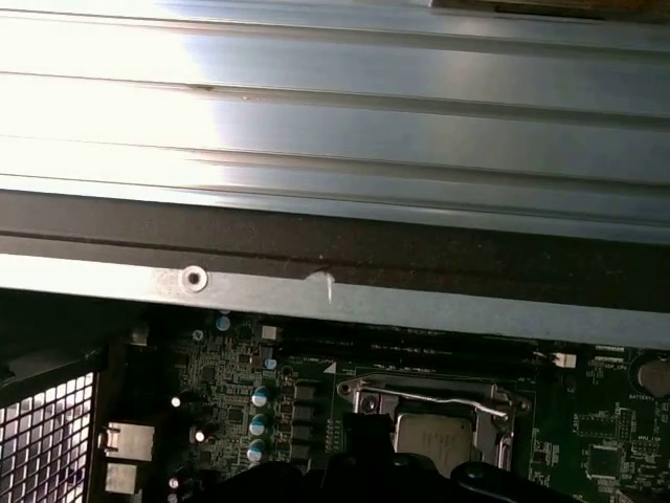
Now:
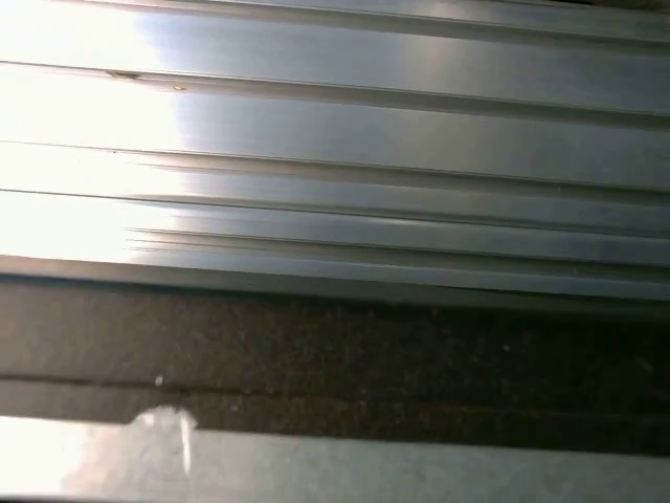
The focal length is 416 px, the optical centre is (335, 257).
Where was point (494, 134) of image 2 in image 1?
[517, 136]
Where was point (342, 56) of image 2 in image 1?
[385, 69]
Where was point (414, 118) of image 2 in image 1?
[445, 123]
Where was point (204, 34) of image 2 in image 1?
[268, 52]
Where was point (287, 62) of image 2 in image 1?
[337, 75]
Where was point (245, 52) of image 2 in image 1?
[302, 67]
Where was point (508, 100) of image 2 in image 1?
[529, 106]
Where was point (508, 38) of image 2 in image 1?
[530, 51]
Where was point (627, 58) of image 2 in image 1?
[639, 67]
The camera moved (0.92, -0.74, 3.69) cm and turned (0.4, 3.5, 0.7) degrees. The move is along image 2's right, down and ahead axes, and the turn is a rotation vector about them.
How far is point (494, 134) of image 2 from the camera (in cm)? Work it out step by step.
Match in image 1: (517, 136)
Lens distortion: small
Corrected for the turn = (517, 136) rotated by (-0.4, -3.5, -0.7) degrees = (486, 140)
Shift in x = 486 - 494 = -8 px, too small to triangulate
Depth ≈ 21.5 cm
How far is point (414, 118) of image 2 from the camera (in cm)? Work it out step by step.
Match in image 1: (445, 123)
Lens distortion: small
Corrected for the turn = (445, 123) rotated by (-0.4, -3.5, -0.7) degrees = (416, 127)
Shift in y = 127 - 118 = 9 px, too small to triangulate
Depth ≈ 21.3 cm
